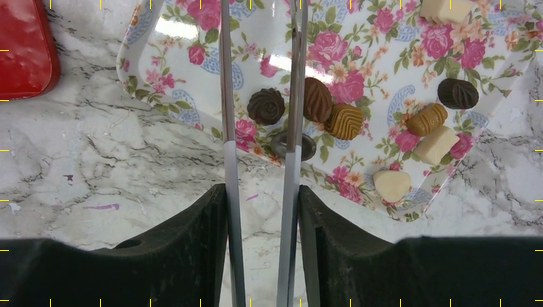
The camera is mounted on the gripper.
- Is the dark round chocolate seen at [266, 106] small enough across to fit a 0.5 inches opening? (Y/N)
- N
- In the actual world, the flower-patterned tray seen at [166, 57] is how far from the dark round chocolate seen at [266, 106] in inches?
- 3.1 inches
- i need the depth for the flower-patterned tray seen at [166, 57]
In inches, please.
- 7.7 inches
